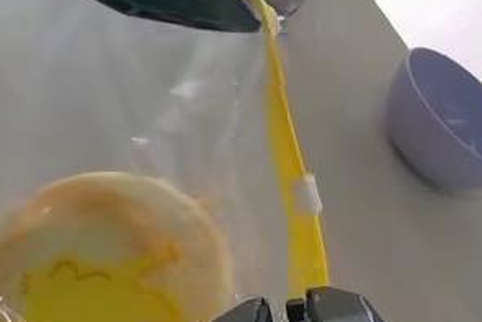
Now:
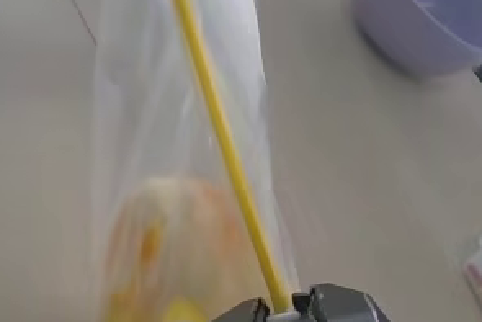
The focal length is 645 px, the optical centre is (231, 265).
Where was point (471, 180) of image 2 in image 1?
out of view
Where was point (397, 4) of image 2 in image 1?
[428, 126]
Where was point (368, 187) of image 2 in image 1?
[399, 300]
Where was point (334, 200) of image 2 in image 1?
hidden
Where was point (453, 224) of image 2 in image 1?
out of view
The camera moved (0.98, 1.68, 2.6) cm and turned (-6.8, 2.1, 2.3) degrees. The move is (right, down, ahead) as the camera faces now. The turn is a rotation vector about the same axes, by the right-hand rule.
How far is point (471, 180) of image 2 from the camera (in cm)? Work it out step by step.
Same point in image 1: out of view, so can't triangulate
Depth by eye: about 48.9 cm
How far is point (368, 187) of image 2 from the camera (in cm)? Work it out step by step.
Same point in image 1: (399, 300)
Lens distortion: small
Corrected for the turn = (399, 300) rotated by (6.8, -2.1, -2.3) degrees = (374, 217)
Disparity in y = 217 - 187 = 30 px
Pixels from centre = 217 - 265 = -48 px
Depth = (focal length * move down - pixels from centre * move ahead) / disparity = (645 * 1.68 - (-48) * 2.6) / 30 = (1083.6 - (-124.8)) / 30 = 1208.4 / 30 = 40.3 cm
